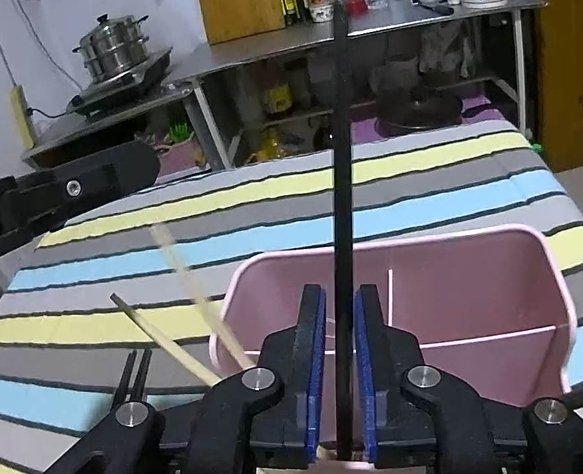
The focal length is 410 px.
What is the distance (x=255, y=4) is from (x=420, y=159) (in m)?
1.170

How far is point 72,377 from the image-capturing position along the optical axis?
37.1 cm

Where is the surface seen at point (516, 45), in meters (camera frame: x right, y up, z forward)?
(0.682, 0.579, 1.018)

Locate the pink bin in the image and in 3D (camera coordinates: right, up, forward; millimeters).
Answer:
[479,281], at (93, -24, 189)

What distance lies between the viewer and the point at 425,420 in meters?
0.073

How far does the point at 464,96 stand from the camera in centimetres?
133.4

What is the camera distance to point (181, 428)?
74 millimetres

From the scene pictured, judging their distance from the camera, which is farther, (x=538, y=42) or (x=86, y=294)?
(x=538, y=42)

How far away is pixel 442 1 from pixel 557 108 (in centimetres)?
59.1

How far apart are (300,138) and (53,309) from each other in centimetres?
133.4

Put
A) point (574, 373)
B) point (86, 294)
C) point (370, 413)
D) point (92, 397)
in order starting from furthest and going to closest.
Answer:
point (86, 294), point (92, 397), point (574, 373), point (370, 413)

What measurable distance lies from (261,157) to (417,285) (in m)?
1.401

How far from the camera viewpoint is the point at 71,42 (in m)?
1.485

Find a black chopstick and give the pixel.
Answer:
[340, 174]

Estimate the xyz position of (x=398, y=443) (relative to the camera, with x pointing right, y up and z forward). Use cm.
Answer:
(1.9, -3.9, 6.8)

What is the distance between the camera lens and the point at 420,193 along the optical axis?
0.437m

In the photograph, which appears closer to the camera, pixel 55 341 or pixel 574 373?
pixel 574 373

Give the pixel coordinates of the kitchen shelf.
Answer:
(358, 28)

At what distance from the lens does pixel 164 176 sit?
4.371ft

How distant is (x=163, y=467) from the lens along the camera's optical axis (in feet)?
0.229
